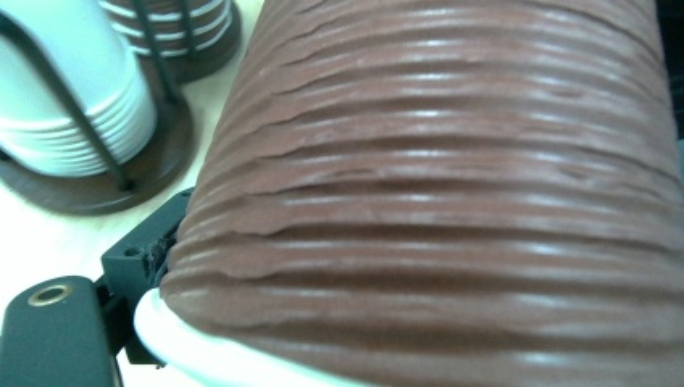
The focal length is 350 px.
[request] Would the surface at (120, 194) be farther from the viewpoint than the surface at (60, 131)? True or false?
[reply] True.
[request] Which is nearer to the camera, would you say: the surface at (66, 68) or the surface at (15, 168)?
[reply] Going with the surface at (66, 68).
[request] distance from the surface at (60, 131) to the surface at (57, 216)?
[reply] I get 6.0 centimetres.
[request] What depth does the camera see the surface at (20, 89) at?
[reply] The surface at (20, 89) sits about 13.8 centimetres away.
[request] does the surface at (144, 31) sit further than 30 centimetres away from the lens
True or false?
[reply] False.
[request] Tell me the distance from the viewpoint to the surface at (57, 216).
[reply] The depth is 19.1 centimetres.
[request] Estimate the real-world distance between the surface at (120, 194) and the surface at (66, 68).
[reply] About 7.4 centimetres apart.
